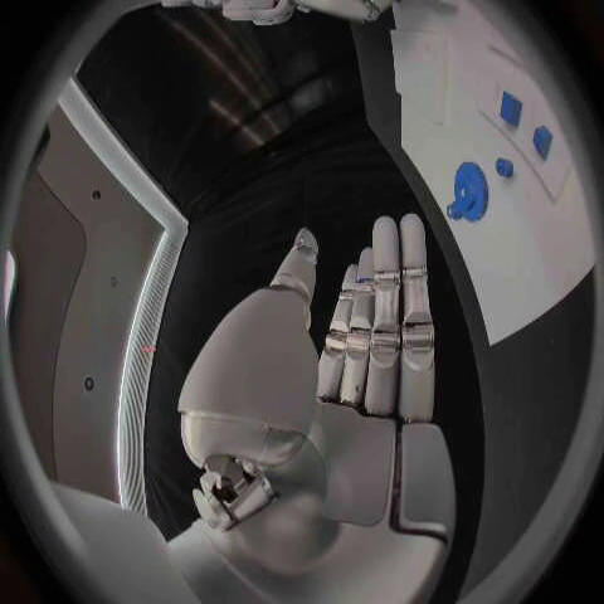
Q1. Tell me how far into the scene point (x=269, y=271) sits, measured from the camera. Measure in centimeters.
A1. 85.9 cm

Q2. In this image, which is closer: point (x=394, y=178) or point (x=427, y=208)?
A2. point (x=427, y=208)

Q3. Which is further off, point (x=302, y=156) or point (x=190, y=252)?
A3. point (x=190, y=252)

Q4. i need the depth for point (x=354, y=165)
Measure in centimeters.
A4. 87.5 cm

